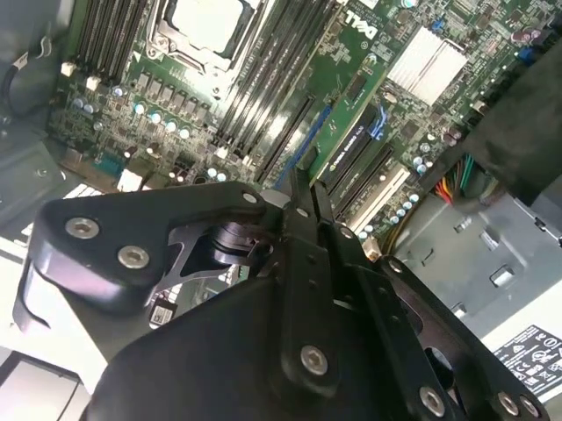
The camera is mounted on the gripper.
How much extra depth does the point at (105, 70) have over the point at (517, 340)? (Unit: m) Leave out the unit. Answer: 0.073
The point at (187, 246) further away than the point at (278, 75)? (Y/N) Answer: N
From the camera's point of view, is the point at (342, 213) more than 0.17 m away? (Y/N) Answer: Y
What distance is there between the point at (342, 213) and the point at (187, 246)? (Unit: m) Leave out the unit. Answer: 0.243
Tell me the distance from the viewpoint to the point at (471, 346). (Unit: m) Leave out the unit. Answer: 0.096
